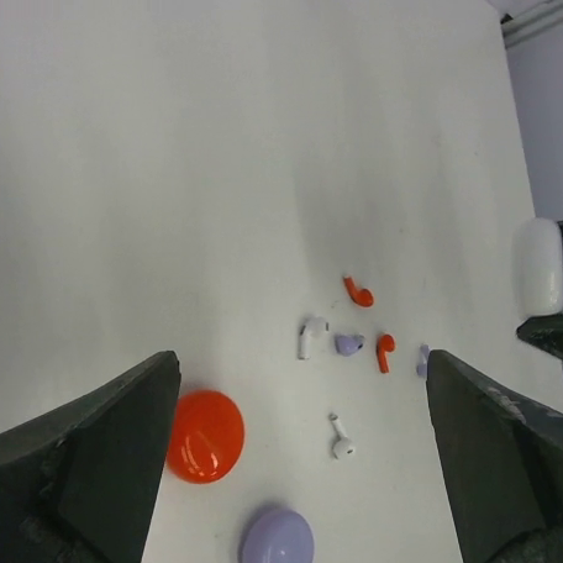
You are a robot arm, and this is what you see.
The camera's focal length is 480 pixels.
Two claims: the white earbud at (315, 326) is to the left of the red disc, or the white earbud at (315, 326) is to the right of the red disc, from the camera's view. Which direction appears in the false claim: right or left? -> Left.
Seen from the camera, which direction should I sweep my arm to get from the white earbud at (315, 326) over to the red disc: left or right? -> Left.
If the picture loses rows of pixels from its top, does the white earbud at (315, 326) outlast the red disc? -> No.
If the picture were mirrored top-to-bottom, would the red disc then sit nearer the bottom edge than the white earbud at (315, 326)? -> No.
